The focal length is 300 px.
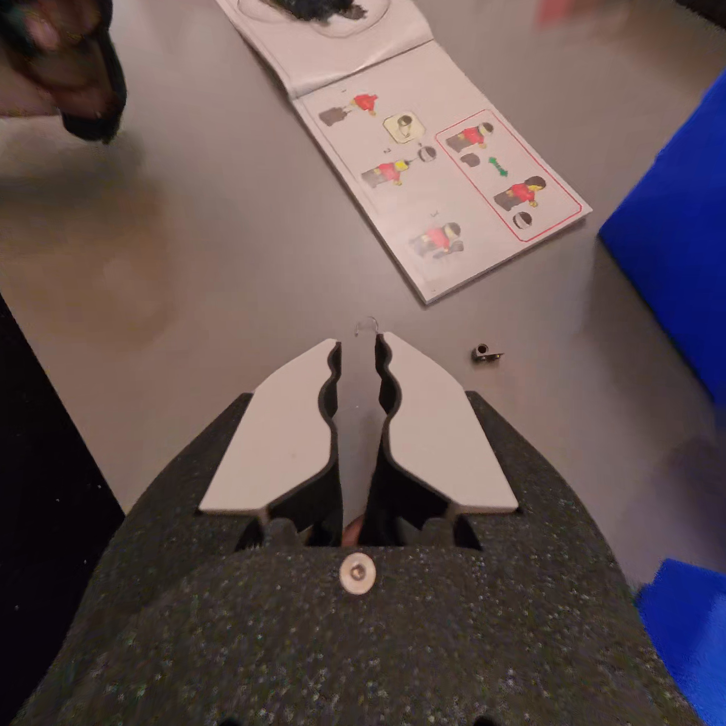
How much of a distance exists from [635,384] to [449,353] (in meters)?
0.10

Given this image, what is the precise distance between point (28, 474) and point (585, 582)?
0.24m

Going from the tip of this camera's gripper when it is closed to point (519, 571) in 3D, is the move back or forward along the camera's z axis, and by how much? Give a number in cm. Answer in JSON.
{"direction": "back", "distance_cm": 9.4}

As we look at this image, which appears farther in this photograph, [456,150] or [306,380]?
[456,150]

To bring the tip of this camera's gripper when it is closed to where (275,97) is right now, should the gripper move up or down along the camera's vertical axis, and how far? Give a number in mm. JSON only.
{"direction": "up", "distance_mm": 195}

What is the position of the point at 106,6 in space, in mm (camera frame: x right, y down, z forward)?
(-127, -176, 151)

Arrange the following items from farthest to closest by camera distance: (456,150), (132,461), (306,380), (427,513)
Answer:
1. (456,150)
2. (132,461)
3. (306,380)
4. (427,513)

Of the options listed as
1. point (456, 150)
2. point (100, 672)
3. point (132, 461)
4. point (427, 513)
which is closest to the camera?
point (100, 672)

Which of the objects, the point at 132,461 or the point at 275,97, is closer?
the point at 132,461

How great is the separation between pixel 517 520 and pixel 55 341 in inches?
10.18

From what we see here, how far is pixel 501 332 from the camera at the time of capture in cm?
18.3

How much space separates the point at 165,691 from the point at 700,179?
0.767 ft

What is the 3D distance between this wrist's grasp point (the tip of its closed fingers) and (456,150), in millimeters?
173

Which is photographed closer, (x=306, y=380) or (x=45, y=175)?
(x=306, y=380)

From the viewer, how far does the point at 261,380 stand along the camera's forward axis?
179 millimetres

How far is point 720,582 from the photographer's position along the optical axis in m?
0.11

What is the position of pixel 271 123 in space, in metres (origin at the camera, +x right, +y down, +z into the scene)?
(-0.069, -0.180, 0.229)

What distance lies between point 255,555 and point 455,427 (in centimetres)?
5.5

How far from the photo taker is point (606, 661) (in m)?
0.04

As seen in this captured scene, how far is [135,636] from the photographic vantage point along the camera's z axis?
1.70 inches

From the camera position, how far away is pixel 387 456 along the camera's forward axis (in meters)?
0.07

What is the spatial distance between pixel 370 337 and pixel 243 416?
11.0 centimetres

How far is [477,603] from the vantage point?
4.6 cm

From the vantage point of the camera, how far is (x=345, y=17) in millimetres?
255

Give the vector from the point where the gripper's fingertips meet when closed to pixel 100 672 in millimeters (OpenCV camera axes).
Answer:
(-33, 50, -104)

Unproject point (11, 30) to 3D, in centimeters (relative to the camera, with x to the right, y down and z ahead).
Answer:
(-15.5, -14.7, 13.4)

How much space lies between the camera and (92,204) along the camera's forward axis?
0.700ft
